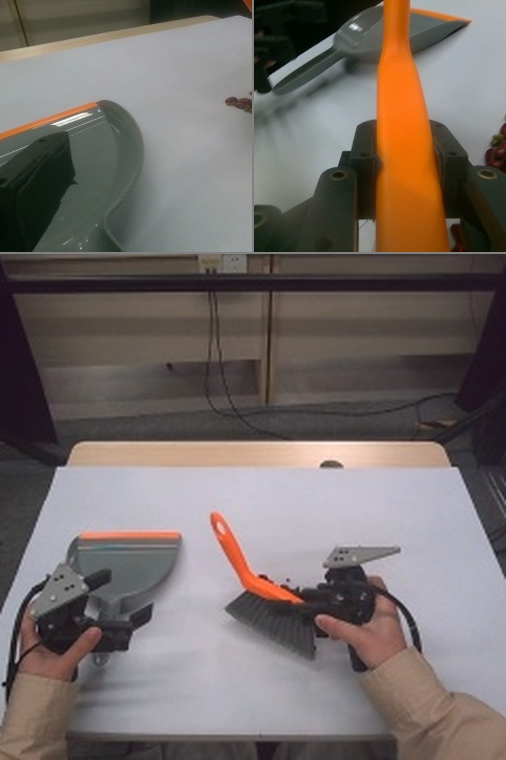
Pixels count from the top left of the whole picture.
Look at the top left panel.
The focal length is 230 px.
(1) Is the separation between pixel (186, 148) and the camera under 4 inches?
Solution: Nope.
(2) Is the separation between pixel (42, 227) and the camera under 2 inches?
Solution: Nope.
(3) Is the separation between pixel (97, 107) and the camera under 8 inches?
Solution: Nope.
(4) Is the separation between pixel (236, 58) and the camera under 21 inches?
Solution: Yep.
